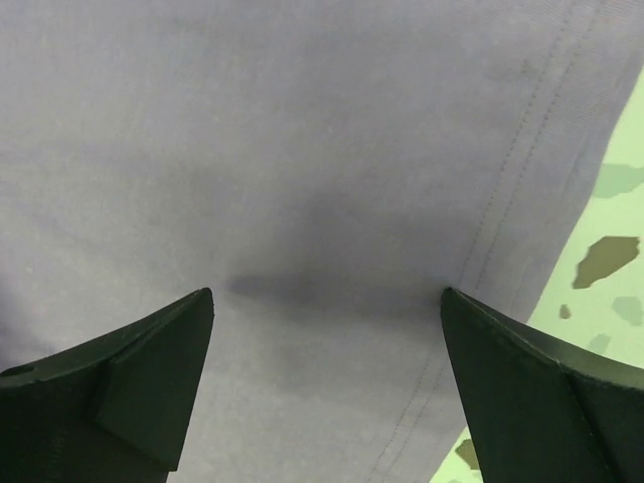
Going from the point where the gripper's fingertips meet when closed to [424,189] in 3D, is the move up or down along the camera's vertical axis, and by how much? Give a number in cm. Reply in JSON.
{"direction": "up", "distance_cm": 3.8}

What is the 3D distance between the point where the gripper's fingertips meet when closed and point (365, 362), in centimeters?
4.0

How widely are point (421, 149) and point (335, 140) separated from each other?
2.9 cm

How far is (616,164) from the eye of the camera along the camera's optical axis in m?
0.13

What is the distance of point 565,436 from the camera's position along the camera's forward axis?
71 millimetres

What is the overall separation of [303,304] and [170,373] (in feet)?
0.21

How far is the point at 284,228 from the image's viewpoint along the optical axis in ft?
0.49

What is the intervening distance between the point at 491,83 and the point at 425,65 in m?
0.02

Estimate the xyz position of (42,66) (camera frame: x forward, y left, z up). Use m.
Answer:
(0.140, 0.103, 0.065)

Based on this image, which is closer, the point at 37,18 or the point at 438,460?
the point at 37,18

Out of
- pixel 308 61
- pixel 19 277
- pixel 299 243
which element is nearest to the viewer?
pixel 308 61

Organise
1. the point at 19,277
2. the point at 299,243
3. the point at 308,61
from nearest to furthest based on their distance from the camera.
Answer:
the point at 308,61
the point at 299,243
the point at 19,277

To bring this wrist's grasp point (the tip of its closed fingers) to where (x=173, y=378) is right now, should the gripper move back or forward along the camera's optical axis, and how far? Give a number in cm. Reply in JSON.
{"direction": "back", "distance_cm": 4.0}

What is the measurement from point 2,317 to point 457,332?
0.678 ft

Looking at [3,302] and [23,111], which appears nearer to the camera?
[23,111]

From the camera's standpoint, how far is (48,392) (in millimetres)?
62

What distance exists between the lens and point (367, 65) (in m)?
0.13

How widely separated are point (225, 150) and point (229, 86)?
2.2 cm

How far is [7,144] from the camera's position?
0.15 metres

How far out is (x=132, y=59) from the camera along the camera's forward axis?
135 millimetres

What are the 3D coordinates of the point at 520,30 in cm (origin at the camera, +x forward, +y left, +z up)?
(11.7, -5.7, 6.5)

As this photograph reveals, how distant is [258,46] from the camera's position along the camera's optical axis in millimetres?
128

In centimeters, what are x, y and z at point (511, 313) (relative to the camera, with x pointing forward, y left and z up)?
(15.1, -7.0, -2.5)

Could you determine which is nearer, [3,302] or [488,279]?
[488,279]

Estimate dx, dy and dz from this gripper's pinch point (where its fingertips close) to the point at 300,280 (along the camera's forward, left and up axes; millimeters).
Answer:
(8, 10, 5)

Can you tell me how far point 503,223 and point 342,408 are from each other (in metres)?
0.11

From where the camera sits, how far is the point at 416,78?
0.411 ft
